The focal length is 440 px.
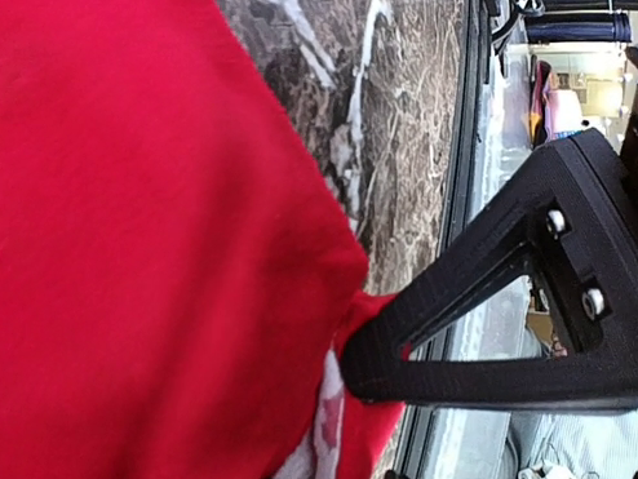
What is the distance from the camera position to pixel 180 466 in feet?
0.207

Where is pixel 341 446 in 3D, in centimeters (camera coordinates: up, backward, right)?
(-5.1, -10.1, 0.6)

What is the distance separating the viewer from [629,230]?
0.081 metres

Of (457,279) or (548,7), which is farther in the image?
(548,7)

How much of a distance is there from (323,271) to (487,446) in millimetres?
403

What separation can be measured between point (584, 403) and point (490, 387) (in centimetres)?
2.1

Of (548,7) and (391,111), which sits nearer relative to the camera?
(391,111)

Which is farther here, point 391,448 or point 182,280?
point 391,448

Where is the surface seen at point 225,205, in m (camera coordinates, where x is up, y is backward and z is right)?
(0.005, -0.069, -0.015)

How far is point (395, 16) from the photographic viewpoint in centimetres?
15.1

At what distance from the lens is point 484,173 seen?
0.897ft

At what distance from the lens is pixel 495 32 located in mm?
366

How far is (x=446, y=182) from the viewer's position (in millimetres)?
210

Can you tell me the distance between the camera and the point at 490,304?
315mm

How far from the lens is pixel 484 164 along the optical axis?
0.271 meters

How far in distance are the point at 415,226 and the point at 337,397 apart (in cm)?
8.7

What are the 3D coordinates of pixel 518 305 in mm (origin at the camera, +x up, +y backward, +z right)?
(-81, -518, 252)

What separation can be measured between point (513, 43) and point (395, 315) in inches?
19.30

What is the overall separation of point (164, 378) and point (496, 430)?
49.3 cm

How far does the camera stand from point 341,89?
118 mm

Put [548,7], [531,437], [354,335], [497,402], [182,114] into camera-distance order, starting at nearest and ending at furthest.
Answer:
[182,114] < [497,402] < [354,335] < [548,7] < [531,437]

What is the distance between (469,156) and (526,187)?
0.167 meters

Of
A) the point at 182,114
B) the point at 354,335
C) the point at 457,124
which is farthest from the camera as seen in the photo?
the point at 457,124
